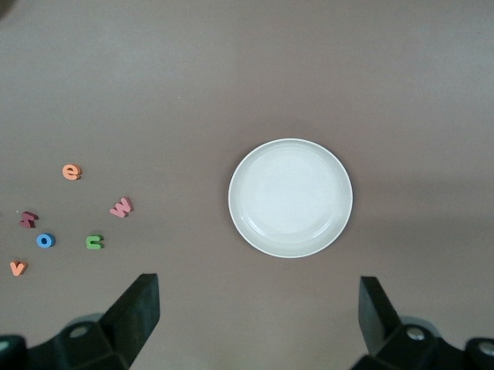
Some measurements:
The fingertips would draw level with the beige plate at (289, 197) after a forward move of 400 mm.
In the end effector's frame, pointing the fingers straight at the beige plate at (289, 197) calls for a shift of 23 mm to the right and 50 mm down.
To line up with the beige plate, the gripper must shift right.
